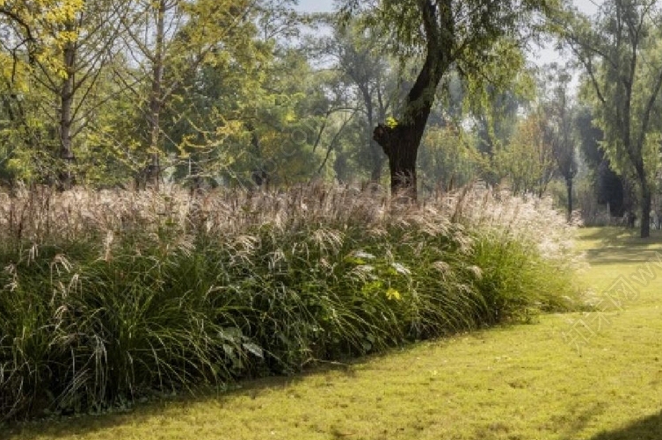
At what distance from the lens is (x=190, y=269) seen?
6264 millimetres

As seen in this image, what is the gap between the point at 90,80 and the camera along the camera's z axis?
17.6 metres

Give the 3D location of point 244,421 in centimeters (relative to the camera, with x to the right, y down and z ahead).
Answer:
(-52, 125, 511)

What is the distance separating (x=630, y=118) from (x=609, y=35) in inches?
204

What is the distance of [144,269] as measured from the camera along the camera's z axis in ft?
20.1

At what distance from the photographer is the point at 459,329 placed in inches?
315

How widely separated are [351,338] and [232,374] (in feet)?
4.01

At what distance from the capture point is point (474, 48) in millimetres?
11508

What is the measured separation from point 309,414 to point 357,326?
1960 millimetres

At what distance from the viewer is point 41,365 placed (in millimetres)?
5467

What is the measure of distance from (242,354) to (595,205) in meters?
57.8

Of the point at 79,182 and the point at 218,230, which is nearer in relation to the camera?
the point at 218,230

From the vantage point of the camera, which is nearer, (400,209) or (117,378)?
(117,378)

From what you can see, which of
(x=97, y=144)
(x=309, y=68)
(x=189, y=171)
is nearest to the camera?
(x=189, y=171)

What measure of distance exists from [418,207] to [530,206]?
1.89 m

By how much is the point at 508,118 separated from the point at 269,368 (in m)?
38.1

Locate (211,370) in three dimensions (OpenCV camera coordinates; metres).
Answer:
(-0.86, 1.10, 6.03)

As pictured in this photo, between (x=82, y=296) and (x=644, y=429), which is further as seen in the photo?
(x=82, y=296)

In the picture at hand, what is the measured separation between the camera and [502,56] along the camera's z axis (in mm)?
11925

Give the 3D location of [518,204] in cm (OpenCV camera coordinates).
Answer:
(239, -20, 974)

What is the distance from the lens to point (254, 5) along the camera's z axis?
717 inches

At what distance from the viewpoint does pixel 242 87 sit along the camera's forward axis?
25526 millimetres

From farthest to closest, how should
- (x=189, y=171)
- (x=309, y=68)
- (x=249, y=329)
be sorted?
(x=309, y=68) > (x=189, y=171) > (x=249, y=329)
